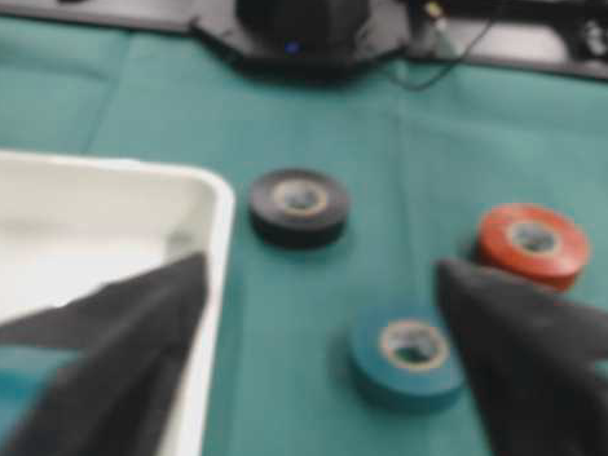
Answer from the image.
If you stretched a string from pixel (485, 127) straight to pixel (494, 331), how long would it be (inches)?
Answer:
About 23.1 in
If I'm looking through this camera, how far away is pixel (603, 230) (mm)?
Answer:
About 605 mm
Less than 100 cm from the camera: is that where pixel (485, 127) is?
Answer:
Yes
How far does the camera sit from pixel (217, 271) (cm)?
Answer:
About 45.0 cm
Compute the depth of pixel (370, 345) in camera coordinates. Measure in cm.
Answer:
About 46.3 cm
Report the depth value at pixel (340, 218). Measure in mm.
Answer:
About 550 mm
